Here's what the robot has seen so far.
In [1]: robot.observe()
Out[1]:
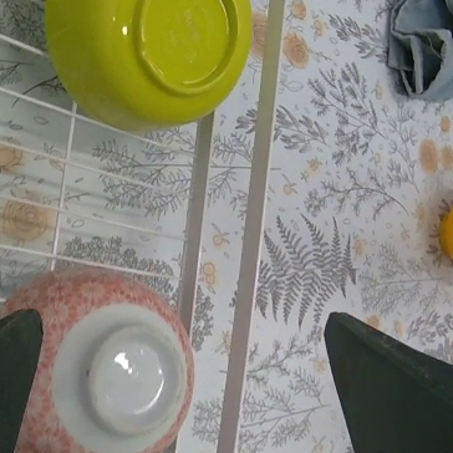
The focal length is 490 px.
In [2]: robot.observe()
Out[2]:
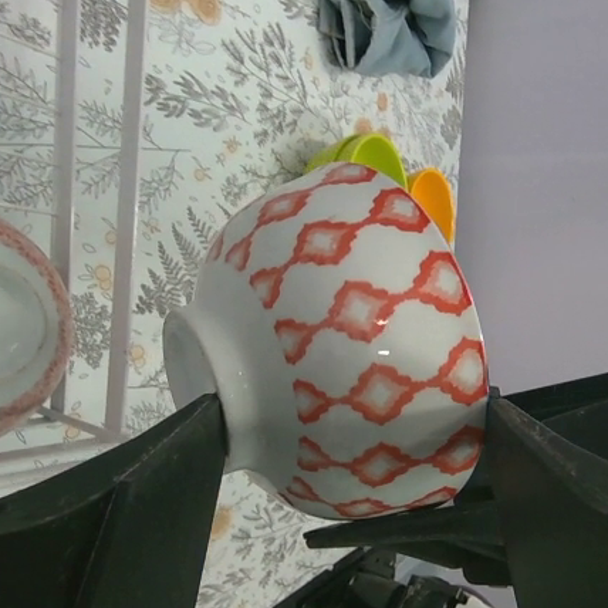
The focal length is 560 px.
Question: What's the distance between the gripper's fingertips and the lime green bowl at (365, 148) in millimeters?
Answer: 393 mm

